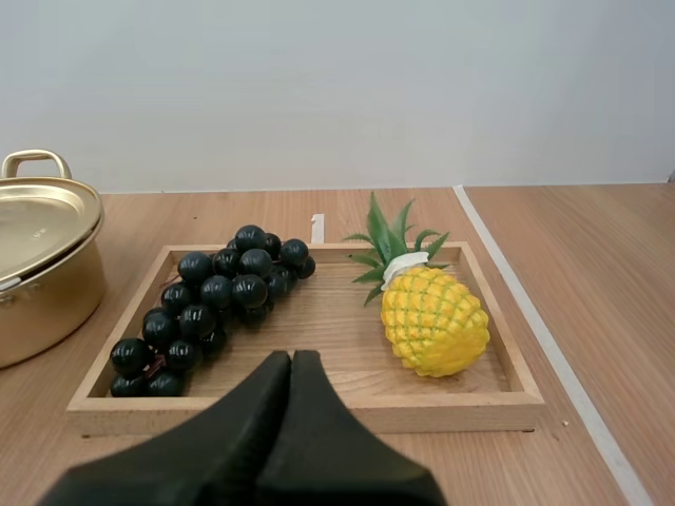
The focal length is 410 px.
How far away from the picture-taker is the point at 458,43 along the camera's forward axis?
0.40m

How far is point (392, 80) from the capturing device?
419 millimetres

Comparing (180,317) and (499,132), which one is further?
(499,132)

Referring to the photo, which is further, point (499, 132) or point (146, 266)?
point (499, 132)

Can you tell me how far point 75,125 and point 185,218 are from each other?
157 millimetres

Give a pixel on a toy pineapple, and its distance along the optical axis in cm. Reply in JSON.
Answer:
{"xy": [435, 322], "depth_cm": 22.3}

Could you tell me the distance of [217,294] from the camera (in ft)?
0.81

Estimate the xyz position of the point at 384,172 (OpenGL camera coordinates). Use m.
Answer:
(0.052, 0.099, -0.478)

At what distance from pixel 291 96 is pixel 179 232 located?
7.16 inches

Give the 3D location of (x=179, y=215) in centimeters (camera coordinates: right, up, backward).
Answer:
(-17.4, 4.5, -44.3)

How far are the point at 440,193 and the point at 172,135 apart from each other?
1.014 ft

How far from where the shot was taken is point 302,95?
0.42 m

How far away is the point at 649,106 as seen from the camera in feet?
1.47

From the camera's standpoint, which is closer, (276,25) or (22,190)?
(22,190)

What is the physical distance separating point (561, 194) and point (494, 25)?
0.20m

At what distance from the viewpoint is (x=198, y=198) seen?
0.47 m

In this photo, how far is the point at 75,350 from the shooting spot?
0.29m

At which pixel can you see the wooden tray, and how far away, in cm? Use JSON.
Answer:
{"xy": [374, 388], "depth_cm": 24.9}

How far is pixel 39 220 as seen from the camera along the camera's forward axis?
0.949 ft
